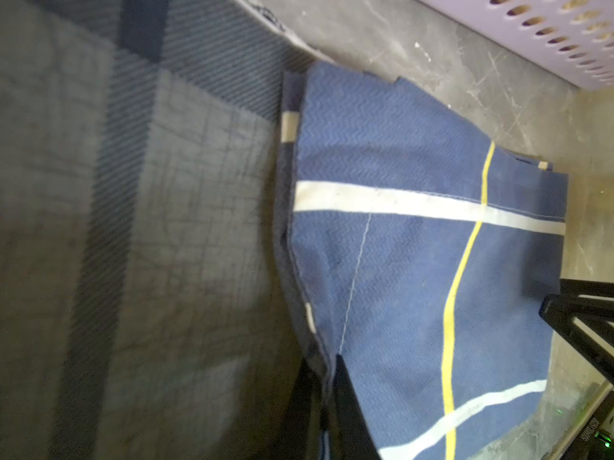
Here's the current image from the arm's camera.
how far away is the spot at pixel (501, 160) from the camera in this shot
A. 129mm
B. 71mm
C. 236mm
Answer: A
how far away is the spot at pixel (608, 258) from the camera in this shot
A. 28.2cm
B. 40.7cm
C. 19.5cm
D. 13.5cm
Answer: A
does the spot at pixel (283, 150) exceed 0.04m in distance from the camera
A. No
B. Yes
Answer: B
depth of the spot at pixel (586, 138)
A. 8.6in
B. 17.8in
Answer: A
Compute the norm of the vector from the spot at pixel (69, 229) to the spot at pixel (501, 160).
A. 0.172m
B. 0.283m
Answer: A
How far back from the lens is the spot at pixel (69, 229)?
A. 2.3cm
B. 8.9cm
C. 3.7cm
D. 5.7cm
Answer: D
